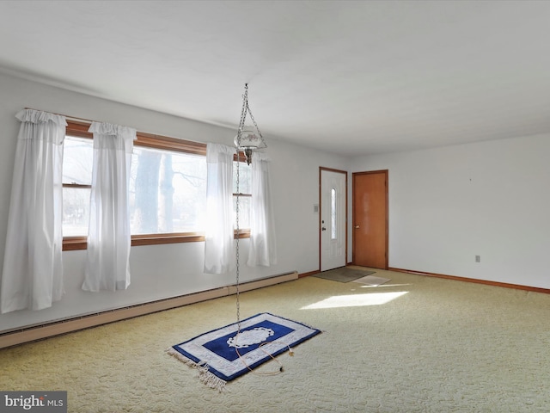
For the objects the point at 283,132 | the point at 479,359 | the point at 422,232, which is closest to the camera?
the point at 479,359

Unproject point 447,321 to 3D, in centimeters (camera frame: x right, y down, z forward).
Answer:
(208, 139, 365)

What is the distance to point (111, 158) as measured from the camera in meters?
3.54

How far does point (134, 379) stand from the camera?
2412 millimetres

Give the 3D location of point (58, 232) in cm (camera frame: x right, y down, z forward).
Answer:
(-227, 27, 316)

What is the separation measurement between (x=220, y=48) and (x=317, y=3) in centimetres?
88

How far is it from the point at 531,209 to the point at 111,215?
637cm

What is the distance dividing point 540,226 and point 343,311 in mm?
3739

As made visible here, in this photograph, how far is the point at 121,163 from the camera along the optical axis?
3.60m

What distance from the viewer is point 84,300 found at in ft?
11.2

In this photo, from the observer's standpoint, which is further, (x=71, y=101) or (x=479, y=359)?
(x=71, y=101)

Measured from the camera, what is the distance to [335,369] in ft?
8.39

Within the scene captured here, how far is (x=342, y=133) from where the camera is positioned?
201 inches

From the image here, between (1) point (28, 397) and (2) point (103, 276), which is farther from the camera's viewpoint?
(2) point (103, 276)

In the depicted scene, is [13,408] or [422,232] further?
[422,232]

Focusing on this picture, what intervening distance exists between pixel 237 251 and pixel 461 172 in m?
4.48

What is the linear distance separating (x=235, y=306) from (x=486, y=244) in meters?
4.61

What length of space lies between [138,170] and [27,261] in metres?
1.55

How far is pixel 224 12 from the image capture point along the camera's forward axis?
1.97 metres

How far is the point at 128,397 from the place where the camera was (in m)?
2.18

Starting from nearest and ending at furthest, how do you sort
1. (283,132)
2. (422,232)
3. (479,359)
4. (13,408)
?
1. (13,408)
2. (479,359)
3. (283,132)
4. (422,232)

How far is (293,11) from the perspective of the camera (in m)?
1.96

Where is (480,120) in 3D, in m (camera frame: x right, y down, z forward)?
(2.94, -1.22, 4.32)
